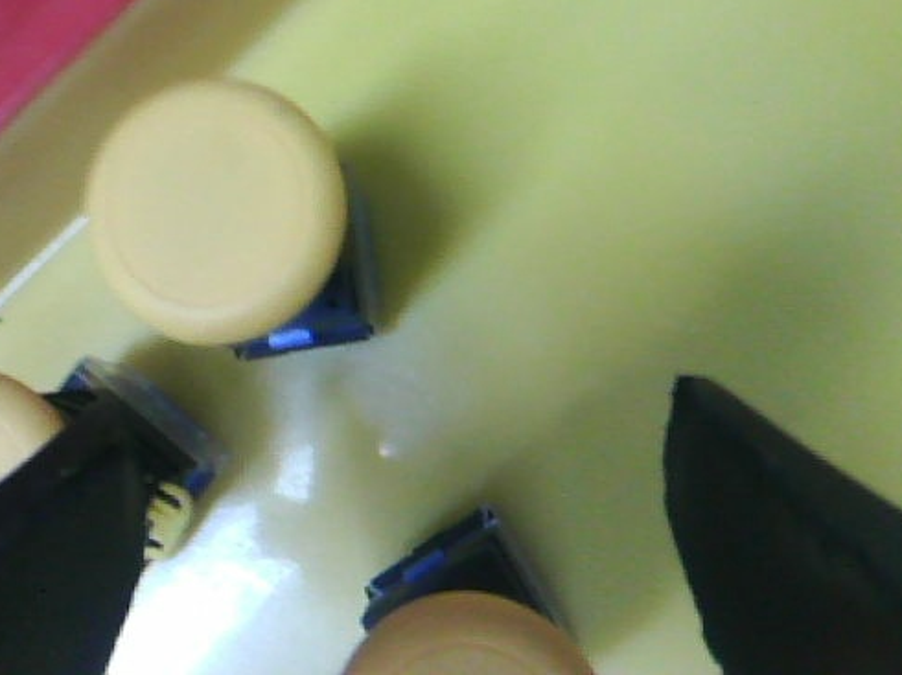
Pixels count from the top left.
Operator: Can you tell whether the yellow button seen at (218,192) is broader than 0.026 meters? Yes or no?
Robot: Yes
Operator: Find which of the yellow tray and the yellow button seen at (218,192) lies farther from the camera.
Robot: yellow tray
